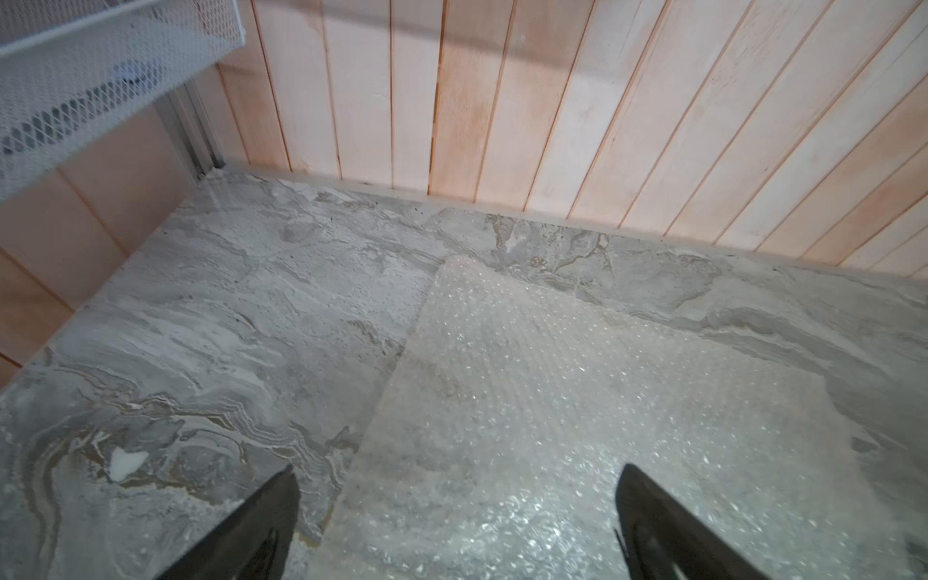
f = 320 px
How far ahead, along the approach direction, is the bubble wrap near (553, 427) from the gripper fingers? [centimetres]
12.0 cm

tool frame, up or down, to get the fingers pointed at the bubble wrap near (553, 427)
Down

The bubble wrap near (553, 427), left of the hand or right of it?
Right

